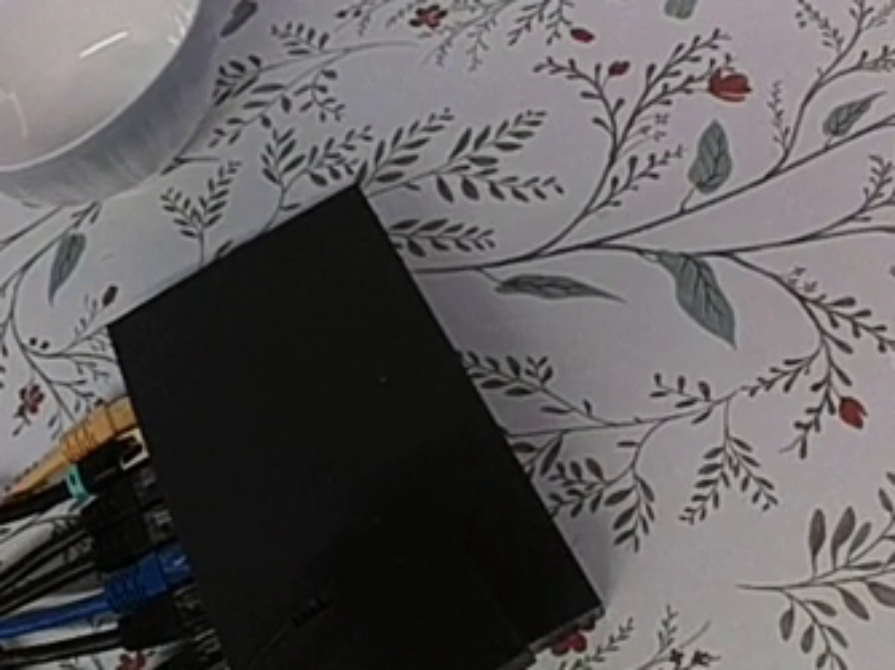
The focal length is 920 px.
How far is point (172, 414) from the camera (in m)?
0.28
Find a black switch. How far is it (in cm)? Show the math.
Position in the image: (341, 470)
Opposite edges: (191, 567), (481, 399)
Apparent size = sqrt((481 - 191)^2 + (567 - 399)^2) = 335 px
True size: about 9.7 cm
Depth = focal length * true size / apparent size = 920 * 9.7 / 335 = 26.6 cm
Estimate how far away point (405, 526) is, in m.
0.24
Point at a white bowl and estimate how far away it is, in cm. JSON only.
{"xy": [81, 60], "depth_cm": 35.8}
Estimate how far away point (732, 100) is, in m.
0.32
